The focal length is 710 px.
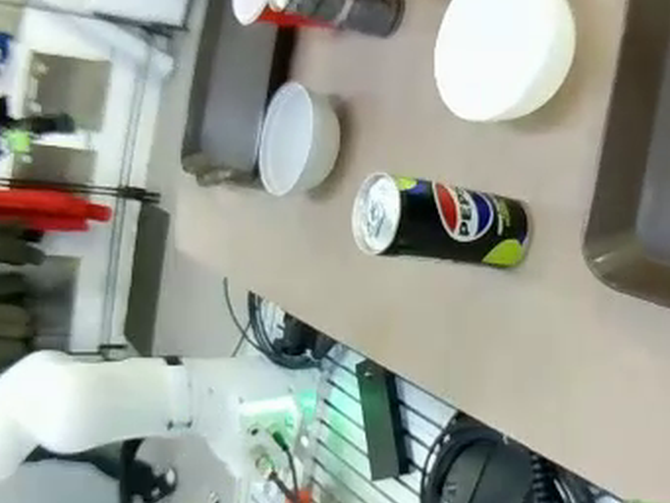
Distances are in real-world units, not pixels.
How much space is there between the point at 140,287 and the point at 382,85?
3.832 meters

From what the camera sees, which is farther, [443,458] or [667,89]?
[443,458]

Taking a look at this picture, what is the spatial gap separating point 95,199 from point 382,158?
12.985 feet

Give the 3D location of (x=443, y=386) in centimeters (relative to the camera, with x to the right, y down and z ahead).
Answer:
(8.4, 10.5, 54.5)

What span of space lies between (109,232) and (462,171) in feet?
13.512

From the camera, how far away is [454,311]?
54.1 centimetres

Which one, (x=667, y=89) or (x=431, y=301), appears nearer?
(x=667, y=89)

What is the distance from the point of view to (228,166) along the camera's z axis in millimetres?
937

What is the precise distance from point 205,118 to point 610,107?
2.440 feet

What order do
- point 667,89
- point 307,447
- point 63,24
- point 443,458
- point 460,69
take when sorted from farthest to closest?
point 63,24 → point 307,447 → point 443,458 → point 460,69 → point 667,89

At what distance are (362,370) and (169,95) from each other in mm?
3643

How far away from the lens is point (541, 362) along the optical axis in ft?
1.509

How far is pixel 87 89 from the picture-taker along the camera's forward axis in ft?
13.551

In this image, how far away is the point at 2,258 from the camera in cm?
409.3

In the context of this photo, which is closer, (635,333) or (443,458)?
(635,333)

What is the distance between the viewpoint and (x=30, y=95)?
156.54 inches

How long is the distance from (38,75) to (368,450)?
3.868 metres

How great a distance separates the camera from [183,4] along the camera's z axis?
4065mm

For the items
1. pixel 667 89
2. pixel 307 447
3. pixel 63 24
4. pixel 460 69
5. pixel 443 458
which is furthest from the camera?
pixel 63 24

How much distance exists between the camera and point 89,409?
87.2cm

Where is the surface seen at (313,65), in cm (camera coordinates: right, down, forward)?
(-2.6, -20.6, 77.5)

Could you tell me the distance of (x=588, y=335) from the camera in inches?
16.86

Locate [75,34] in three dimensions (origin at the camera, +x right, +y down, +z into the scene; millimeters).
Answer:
(-1588, -1330, 4032)
